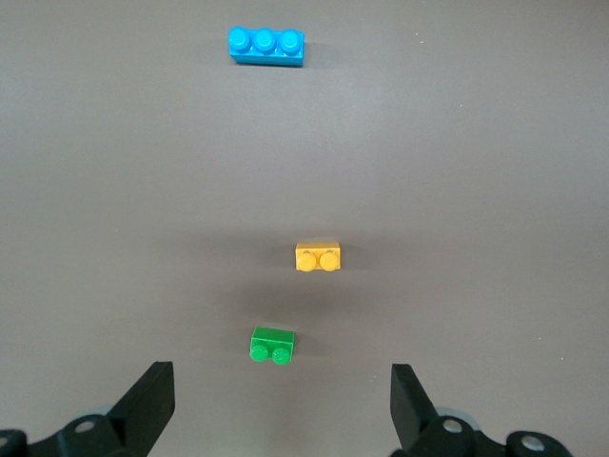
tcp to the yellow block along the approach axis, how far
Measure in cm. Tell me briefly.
Close to 35.2 centimetres.
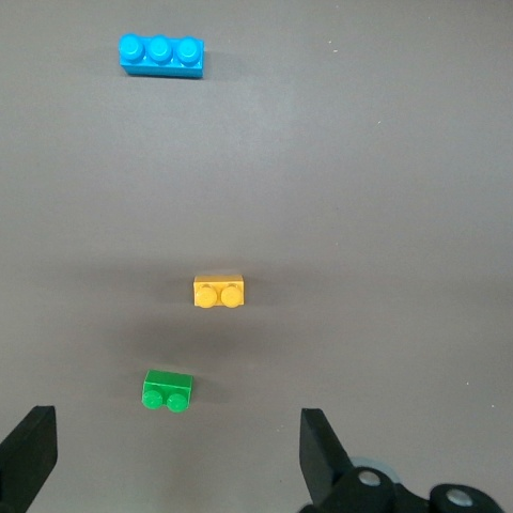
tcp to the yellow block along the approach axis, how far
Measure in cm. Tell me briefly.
Close to 35.0 centimetres.
